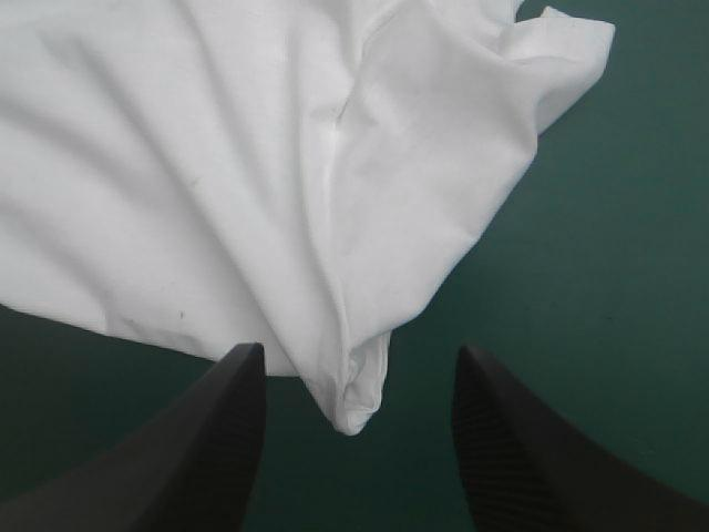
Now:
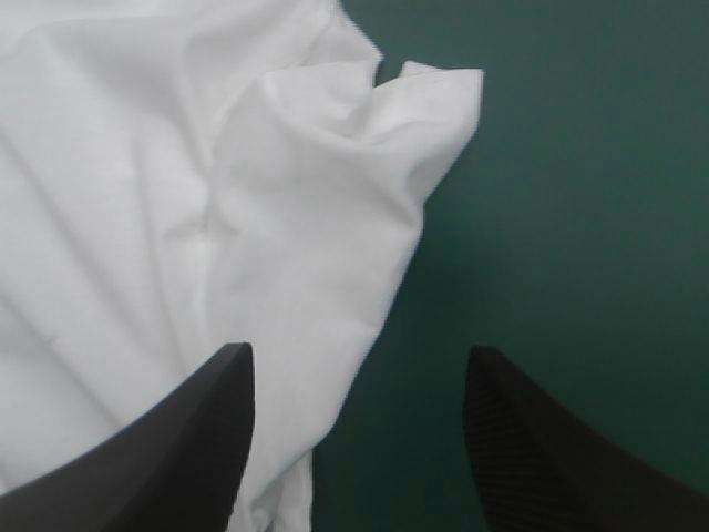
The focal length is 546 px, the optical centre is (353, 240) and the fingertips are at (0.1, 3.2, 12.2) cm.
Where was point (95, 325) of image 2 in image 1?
[232, 179]
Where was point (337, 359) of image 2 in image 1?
[436, 255]
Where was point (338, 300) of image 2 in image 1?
[446, 205]
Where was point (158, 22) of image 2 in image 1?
out of view
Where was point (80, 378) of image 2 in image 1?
[208, 224]
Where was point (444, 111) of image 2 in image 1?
[578, 52]
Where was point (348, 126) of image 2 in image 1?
[495, 45]
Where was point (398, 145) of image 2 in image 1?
[537, 70]
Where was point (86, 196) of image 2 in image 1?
[245, 67]
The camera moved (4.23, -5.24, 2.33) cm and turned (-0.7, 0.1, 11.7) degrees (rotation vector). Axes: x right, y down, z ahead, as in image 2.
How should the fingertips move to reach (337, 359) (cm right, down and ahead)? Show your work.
In image 1: (436, 255)
Lens distortion: small
Corrected for the turn = (436, 255) rotated by (0.7, -0.1, -11.7) degrees = (436, 231)
Shift in y = 231 - 359 = -128 px
Pixels from centre = 231 - 240 = -9 px
Depth = (focal length × move down - pixels from centre × move ahead) / shift = (546 × (-5.24) - (-9) × 2.33) / (-128) = (-2861.04 - (-20.97)) / (-128) = -2840.07 / (-128) = 22.2 cm
Right of the camera = (x - centre x) × depth / focal length = (337 - 353) × 22.2 / 546 = -0.7 cm
Down from the camera = (y - centre y) × depth / focal length = (359 - 240) × 22.2 / 546 = 4.8 cm
From the fingertips = (right, down, depth) - fingertips = (-0.7, 4.8, 22.2) - (0.1, 3.2, 12.2) = (-0.8, 1.6, 10.0) cm
Would closing now pinch that exact spot? no
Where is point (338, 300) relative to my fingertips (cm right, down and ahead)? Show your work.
In image 1: (446, 205)
Lens distortion: small
Corrected for the turn = (446, 205) rotated by (0.7, -0.1, -11.7) degrees = (435, 180)
Shift in y = 180 - 300 = -120 px
Pixels from centre = 180 - 240 = -60 px
Depth = (focal length × move down - pixels from centre × move ahead) / shift = (546 × (-5.24) - (-60) × 2.33) / (-120) = (-2861.04 - (-139.8)) / (-120) = -2721.24 / (-120) = 22.7 cm
Right of the camera = (x - centre x) × depth / focal length = (338 - 353) × 22.7 / 546 = -0.6 cm
Down from the camera = (y - centre y) × depth / focal length = (300 - 240) × 22.7 / 546 = 2.5 cm
From the fingertips = (right, down, depth) - fingertips = (-0.6, 2.5, 22.7) - (0.1, 3.2, 12.2) = (-0.7, -0.7, 10.5) cm
Would closing now pinch that exact spot? no
